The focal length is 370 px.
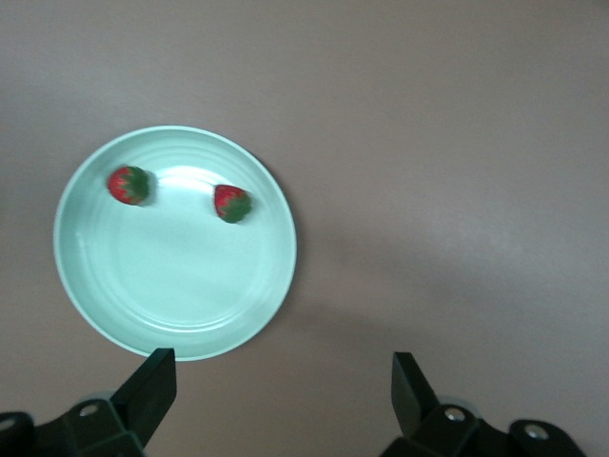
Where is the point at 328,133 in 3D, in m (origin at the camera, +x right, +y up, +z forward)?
(0.019, 0.088, 0.327)

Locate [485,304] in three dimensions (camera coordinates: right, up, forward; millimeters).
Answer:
(173, -69, 355)

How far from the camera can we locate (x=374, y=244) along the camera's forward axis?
1.123ft

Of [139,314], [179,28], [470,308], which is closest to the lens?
[179,28]

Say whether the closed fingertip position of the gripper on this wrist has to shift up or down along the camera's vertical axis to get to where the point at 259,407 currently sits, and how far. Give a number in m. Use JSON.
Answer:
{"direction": "down", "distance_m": 0.108}

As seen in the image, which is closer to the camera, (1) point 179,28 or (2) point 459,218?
(1) point 179,28

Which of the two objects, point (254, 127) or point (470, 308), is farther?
point (470, 308)

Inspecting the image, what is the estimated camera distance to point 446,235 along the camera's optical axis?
34.5 centimetres

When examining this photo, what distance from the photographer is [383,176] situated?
33.5 cm

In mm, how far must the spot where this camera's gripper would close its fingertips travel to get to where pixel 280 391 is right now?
214

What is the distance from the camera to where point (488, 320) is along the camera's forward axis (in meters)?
0.36

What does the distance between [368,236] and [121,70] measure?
259 millimetres

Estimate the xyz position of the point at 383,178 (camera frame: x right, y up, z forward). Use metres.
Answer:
(0.068, 0.049, 0.335)

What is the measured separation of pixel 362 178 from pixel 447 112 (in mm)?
97

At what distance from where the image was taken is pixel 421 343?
35.7 cm

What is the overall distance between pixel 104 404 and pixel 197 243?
23.0 cm

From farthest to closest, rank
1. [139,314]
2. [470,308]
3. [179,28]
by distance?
1. [470,308]
2. [139,314]
3. [179,28]

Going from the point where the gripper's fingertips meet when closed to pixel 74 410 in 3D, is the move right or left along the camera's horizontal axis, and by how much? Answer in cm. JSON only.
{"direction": "left", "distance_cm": 5.6}

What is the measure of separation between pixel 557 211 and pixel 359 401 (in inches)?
10.37

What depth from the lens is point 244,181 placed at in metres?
0.32

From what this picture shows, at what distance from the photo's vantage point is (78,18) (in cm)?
30.4

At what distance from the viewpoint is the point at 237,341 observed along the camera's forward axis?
0.32 metres

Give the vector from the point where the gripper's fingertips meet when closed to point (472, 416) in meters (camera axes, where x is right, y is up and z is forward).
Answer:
(0.057, 0.010, -0.060)

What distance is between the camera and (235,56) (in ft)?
1.03

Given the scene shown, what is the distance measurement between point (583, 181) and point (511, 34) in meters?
0.15

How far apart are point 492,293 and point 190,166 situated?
1.002 feet
